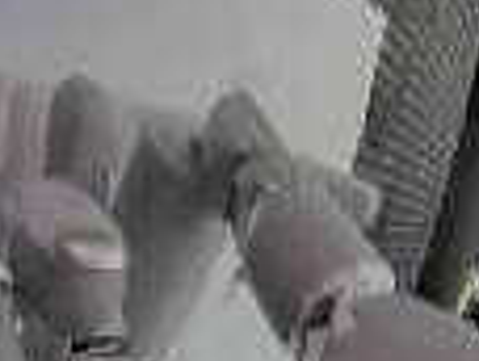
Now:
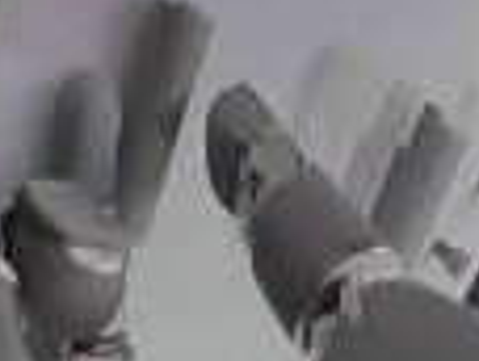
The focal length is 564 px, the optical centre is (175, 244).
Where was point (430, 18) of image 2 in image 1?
[153, 12]
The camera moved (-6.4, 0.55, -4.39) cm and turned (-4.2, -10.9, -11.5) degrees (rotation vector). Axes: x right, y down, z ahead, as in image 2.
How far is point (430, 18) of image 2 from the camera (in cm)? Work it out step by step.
In image 1: (153, 12)
Lens distortion: too large to triangulate
Depth ≈ 20.4 cm
